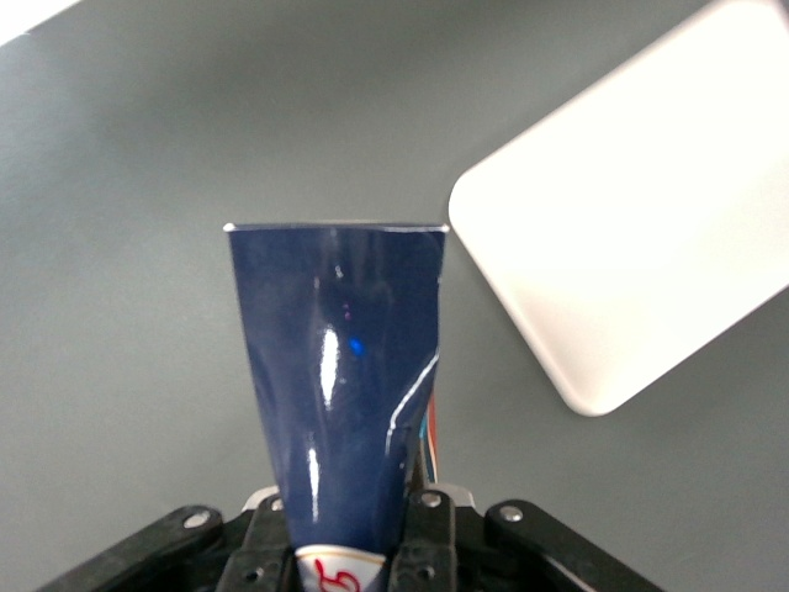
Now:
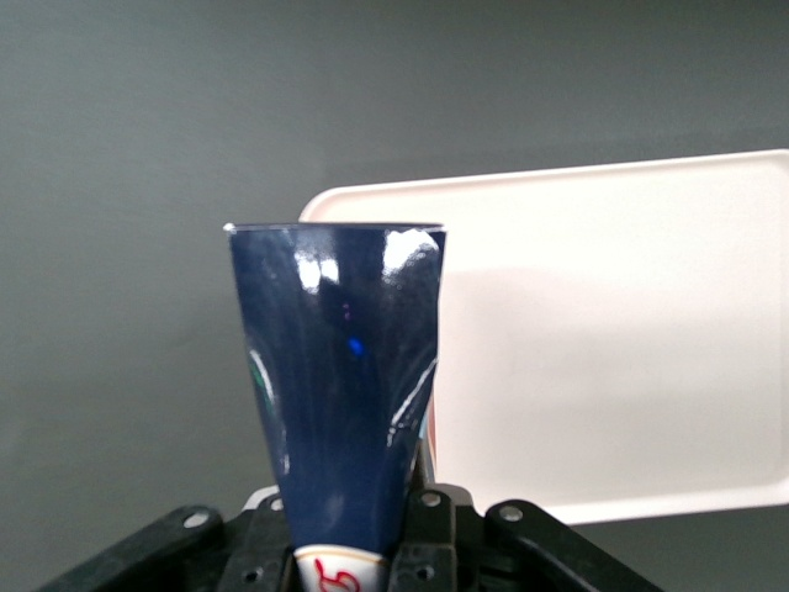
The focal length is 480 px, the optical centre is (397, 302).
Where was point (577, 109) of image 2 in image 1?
[565, 102]
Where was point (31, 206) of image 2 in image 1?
hidden
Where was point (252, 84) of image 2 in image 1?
[373, 171]
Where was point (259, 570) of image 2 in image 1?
on the gripper
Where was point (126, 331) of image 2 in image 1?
hidden
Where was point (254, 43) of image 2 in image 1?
[365, 147]
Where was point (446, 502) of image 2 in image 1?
on the gripper
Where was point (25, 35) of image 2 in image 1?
[231, 203]
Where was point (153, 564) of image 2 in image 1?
on the gripper
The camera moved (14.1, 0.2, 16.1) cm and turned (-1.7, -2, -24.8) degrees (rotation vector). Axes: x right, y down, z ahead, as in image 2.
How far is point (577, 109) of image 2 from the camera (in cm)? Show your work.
In image 1: (565, 102)
Lens distortion: small
With the camera's turn undone = (565, 102) rotated by (1.7, 2, 24.8) degrees = (659, 178)
Disparity in x = 659 - 577 = 82 px
Pixels from centre = 659 - 397 = 262 px
Depth = (focal length * move right - pixels from centre * move ahead) / disparity = (480 * 14.1 - 262 * 16.1) / 82 = (6768 - 4218.2) / 82 = 2549.8 / 82 = 31.1 cm
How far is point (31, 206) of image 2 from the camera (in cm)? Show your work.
In image 1: hidden, so can't triangulate
Estimated depth: about 30.4 cm
